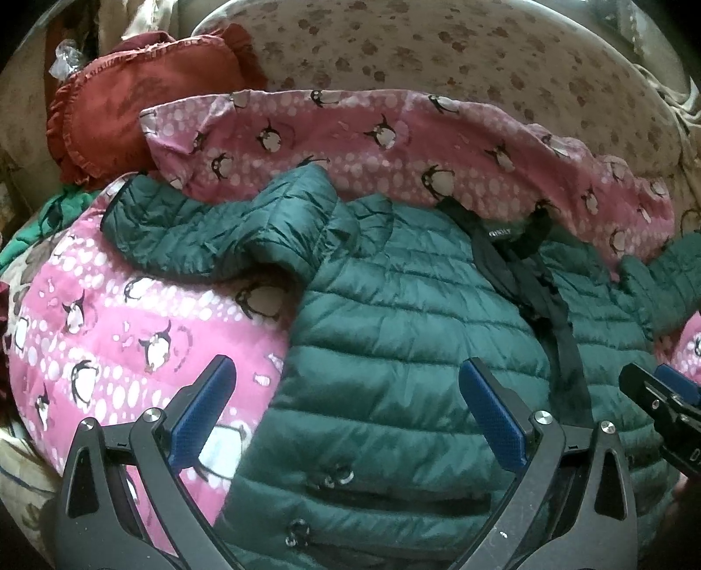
[INFO] the surface at (186,218) minus the surface at (421,389) depth: 17.8 cm
[INFO] the surface at (435,150) distance from viewpoint: 34.5 cm
[INFO] the surface at (411,480)/the surface at (219,382) closer to camera: the surface at (219,382)
[INFO] true distance the surface at (421,389) to the surface at (300,158): 35.9 cm
[INFO] camera range to the surface at (117,243): 26.8 cm
[INFO] the surface at (300,158) depth estimate: 37.5 cm
